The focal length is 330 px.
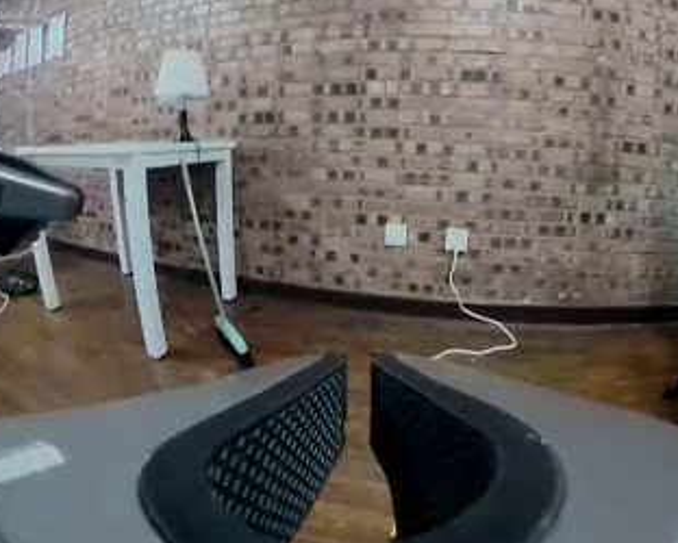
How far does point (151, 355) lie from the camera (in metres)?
1.159

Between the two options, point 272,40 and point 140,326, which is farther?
point 140,326

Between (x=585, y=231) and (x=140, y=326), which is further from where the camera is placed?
(x=140, y=326)

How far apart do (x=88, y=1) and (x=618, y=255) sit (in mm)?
3228

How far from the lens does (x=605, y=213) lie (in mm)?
1140

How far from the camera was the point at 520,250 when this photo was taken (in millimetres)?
1288

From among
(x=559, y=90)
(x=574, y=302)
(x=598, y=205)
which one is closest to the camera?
(x=559, y=90)

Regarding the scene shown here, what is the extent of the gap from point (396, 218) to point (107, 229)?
5.719 feet

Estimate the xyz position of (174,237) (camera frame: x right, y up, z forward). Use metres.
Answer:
(-0.891, 0.156, 1.689)

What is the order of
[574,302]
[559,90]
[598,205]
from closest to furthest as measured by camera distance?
[559,90] < [598,205] < [574,302]

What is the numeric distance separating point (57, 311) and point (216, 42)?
59.04 inches

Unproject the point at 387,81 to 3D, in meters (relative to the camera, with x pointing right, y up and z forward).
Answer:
(0.195, 0.754, 1.154)

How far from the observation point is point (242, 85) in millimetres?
1299

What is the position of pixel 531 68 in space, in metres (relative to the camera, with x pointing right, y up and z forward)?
(0.764, 0.765, 1.000)

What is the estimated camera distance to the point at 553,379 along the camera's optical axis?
3.444ft

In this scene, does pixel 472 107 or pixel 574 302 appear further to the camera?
pixel 574 302

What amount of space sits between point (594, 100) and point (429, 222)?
2.836 feet

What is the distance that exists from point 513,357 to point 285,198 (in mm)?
1158

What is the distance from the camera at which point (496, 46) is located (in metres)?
1.000

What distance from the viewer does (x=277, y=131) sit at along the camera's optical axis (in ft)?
4.401

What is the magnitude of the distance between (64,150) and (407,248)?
4.629 feet

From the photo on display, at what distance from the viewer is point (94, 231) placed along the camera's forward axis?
6.090 ft

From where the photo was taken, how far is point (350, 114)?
1.240 m
